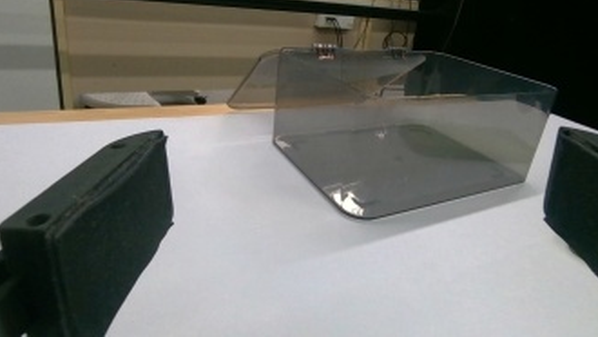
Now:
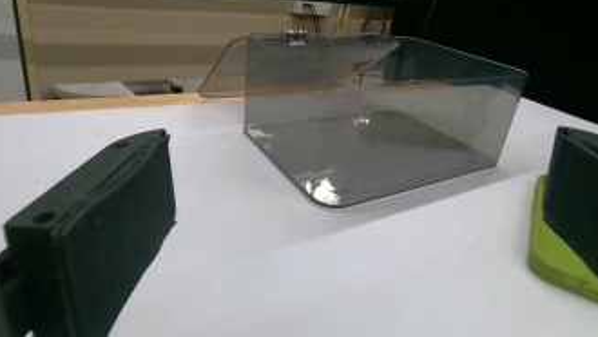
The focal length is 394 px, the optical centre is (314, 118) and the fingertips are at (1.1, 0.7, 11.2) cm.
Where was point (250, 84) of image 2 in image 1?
[280, 96]
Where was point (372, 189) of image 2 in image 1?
[400, 202]
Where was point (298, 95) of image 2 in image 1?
[328, 107]
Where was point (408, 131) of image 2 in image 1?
[436, 145]
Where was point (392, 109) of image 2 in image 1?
[420, 123]
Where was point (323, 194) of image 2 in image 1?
[351, 206]
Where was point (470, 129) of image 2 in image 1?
[497, 144]
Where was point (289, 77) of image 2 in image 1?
[319, 90]
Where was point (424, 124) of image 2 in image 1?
[452, 138]
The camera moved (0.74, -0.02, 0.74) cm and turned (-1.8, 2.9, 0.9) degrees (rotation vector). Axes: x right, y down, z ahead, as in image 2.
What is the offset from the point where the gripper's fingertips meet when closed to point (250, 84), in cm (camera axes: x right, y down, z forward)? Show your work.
In image 1: (280, 96)
Lens distortion: small
Corrected for the turn = (280, 96) rotated by (1.8, -2.9, -0.9) degrees = (259, 84)
Shift in x = 259 − 250 = 9 px, too small to triangulate
Depth by eye ≈ 36.8 cm
Right of the camera = (x − centre x) × depth / focal length = (250 − 314) × 36.8 / 394 = -6.0 cm
Down from the camera = (y − centre y) × depth / focal length = (84 − 118) × 36.8 / 394 = -3.2 cm
From the fingertips = (right, down, depth) − fingertips = (-6.0, -3.2, 36.8) − (1.1, 0.7, 11.2) = (-7.1, -3.9, 25.6) cm
Between the fingers? no
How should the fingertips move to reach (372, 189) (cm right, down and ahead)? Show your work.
In image 1: (400, 202)
Lens distortion: small
Corrected for the turn = (400, 202) rotated by (1.8, -2.9, -0.9) degrees = (380, 187)
Shift in x = 380 − 372 = 8 px, too small to triangulate
Depth by eye ≈ 30.4 cm
Right of the camera = (x − centre x) × depth / focal length = (372 − 314) × 30.4 / 394 = 4.5 cm
Down from the camera = (y − centre y) × depth / focal length = (189 − 118) × 30.4 / 394 = 5.5 cm
From the fingertips = (right, down, depth) − fingertips = (4.5, 5.5, 30.4) − (1.1, 0.7, 11.2) = (3.4, 4.8, 19.2) cm
Between the fingers? no
